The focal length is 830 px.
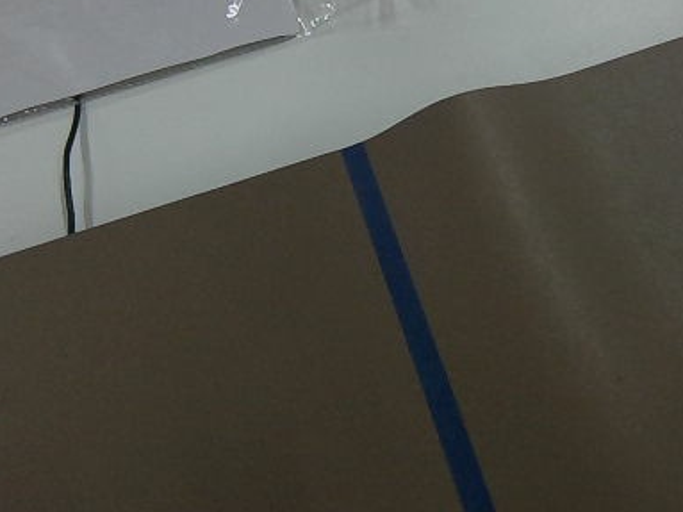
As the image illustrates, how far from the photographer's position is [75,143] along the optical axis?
51.5 centimetres

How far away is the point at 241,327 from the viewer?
0.329 m

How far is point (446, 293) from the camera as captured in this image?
320 mm

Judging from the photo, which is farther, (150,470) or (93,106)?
(93,106)

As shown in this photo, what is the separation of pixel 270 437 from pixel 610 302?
13.5cm

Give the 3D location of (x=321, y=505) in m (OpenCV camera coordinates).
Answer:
(-0.006, 0.086, 0.293)

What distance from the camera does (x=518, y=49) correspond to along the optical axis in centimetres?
49.7

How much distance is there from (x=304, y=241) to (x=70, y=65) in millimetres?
278

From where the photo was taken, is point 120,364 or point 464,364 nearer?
point 464,364

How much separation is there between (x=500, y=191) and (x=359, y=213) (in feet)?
0.193

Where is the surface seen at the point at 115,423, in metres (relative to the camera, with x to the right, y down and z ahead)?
(-0.083, 0.062, 0.319)

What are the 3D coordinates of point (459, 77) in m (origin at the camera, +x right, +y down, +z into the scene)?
(0.071, -0.108, 0.494)

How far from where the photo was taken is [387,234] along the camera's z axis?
1.100 feet

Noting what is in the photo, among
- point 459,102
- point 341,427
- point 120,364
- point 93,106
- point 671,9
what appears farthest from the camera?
point 93,106

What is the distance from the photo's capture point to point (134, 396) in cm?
32.3

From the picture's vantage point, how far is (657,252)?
313 mm

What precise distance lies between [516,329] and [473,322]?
1.6 cm

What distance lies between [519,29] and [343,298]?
0.262 m

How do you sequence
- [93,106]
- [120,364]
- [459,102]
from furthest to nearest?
[93,106]
[459,102]
[120,364]

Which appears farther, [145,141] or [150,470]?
[145,141]

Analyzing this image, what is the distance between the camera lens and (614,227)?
1.051 ft

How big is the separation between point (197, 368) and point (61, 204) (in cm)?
21.5

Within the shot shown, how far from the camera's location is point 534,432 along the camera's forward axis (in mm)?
291
